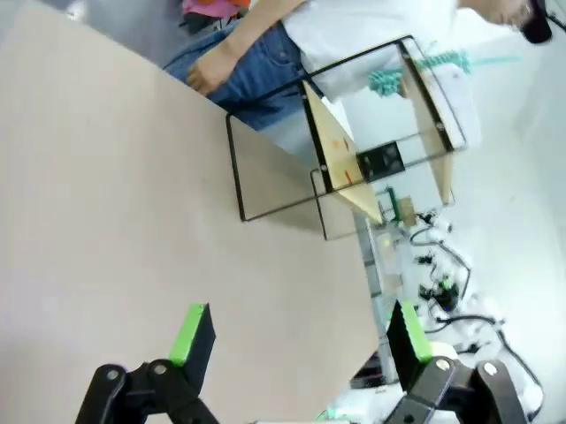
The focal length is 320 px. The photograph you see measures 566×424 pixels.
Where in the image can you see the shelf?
[340, 159]

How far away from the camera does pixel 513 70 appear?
204.3 centimetres

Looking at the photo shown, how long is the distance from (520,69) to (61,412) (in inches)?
127.67

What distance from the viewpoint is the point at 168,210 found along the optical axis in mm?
375

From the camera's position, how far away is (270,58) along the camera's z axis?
2.285ft

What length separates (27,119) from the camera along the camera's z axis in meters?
0.22

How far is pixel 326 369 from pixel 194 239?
0.44m

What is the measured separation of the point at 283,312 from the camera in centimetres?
55.2

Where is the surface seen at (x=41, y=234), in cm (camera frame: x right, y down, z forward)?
(-20.7, 1.5, 21.9)

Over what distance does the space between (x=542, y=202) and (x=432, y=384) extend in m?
3.92

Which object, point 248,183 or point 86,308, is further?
point 248,183

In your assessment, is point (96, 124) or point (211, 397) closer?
point (96, 124)

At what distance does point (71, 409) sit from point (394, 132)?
9.886ft

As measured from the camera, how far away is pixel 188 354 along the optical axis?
10.1 cm

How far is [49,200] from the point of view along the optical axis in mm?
235

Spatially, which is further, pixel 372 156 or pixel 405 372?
pixel 372 156

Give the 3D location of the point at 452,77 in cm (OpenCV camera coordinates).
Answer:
(25.5, -21.1, 40.5)

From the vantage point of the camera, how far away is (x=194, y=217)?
0.42 m
